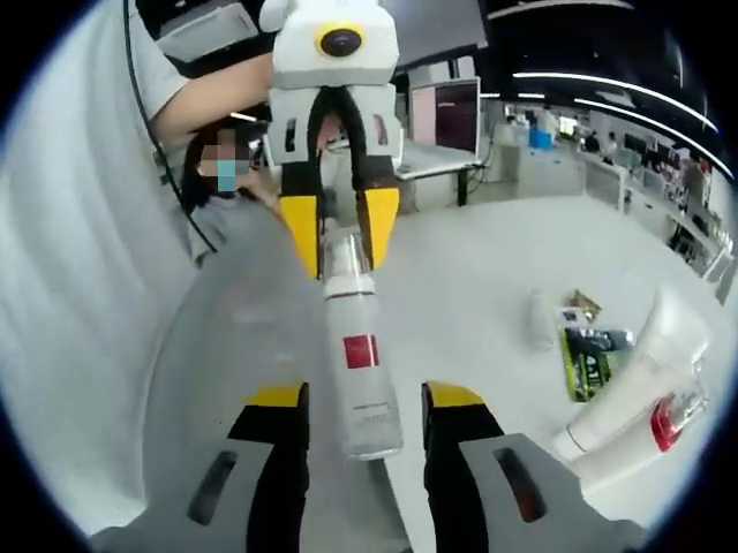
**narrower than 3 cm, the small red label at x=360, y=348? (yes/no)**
Yes.

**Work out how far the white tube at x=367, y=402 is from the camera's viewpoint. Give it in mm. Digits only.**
97

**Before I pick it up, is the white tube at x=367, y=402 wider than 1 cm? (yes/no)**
Yes.

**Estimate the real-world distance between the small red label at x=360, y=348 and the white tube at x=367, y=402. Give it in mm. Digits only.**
26

